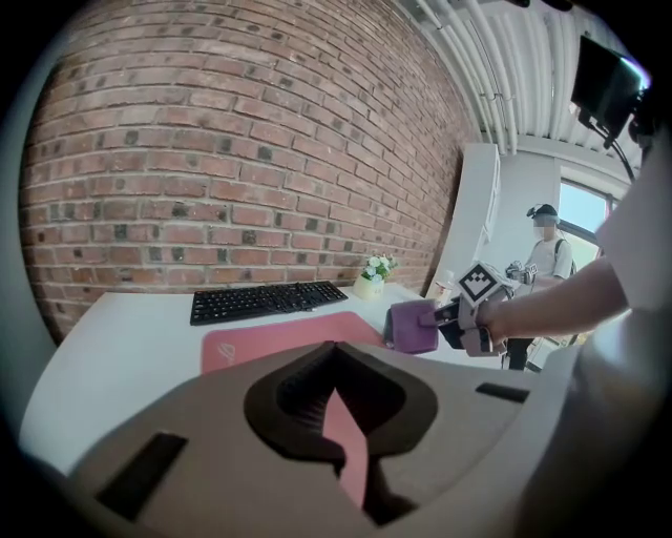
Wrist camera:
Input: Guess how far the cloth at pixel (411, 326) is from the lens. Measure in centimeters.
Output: 34.0 centimeters
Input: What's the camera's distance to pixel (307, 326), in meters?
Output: 0.376 meters
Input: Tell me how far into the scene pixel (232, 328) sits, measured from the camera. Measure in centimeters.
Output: 30.0 centimeters
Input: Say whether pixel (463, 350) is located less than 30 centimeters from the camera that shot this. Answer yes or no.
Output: No
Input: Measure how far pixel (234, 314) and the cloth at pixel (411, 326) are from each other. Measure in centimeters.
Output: 41.0 centimeters
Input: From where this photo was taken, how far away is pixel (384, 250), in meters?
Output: 0.793 meters
